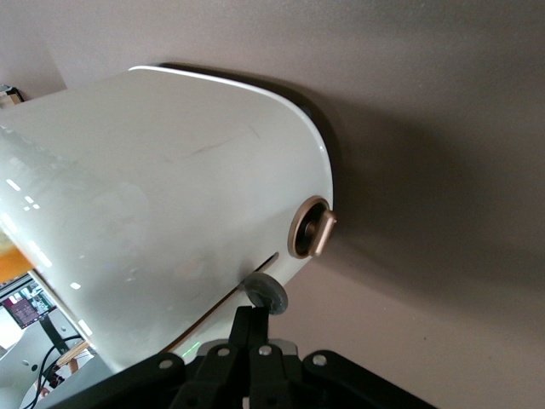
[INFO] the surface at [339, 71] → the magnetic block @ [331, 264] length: No magnetic block in this image
[INFO] distance camera to the bronze round knob: 7.7 in
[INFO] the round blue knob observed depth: Round blue knob not visible
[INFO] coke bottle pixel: Not in this picture
